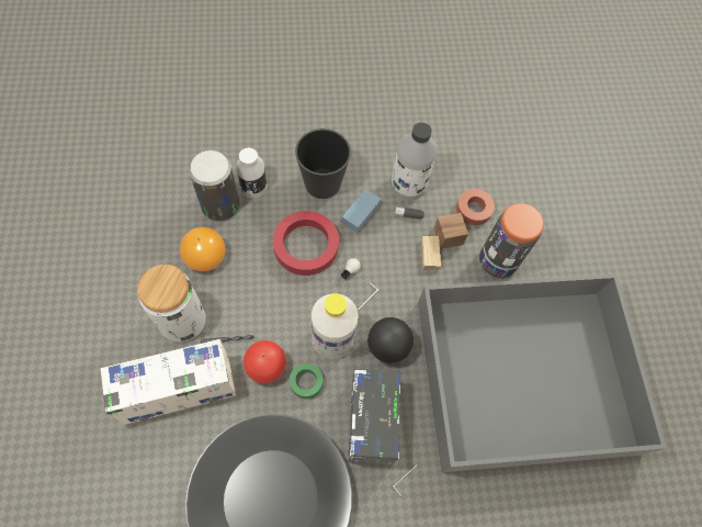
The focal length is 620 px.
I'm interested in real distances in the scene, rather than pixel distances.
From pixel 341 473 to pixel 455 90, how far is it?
2.441 ft

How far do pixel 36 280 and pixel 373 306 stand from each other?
1.790 ft

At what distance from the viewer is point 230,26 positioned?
48.87 inches

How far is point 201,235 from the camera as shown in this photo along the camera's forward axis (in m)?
0.973

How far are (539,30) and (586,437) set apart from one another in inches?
32.32

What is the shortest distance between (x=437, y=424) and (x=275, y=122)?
613 millimetres

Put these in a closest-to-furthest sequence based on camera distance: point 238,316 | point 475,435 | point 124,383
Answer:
point 124,383
point 475,435
point 238,316

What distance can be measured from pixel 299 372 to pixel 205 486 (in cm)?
20.8

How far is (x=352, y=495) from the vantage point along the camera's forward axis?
0.886m

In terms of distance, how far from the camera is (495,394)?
0.953 metres

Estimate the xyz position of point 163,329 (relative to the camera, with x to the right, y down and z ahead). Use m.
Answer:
(-0.276, 0.098, 0.912)

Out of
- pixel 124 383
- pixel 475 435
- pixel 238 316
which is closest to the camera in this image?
pixel 124 383

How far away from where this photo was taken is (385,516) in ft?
2.875

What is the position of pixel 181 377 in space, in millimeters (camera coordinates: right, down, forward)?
(-233, 156, 852)

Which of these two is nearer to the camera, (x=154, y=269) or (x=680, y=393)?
(x=154, y=269)

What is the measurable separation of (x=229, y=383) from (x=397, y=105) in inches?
24.36

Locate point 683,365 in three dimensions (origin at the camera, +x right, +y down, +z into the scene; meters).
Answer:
(0.534, 0.163, 0.991)

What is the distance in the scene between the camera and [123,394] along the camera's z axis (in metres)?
0.838

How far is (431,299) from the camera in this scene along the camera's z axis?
987mm

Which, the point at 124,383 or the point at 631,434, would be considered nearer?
the point at 124,383

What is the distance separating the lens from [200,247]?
0.965 m

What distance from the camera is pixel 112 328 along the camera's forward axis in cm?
97.1
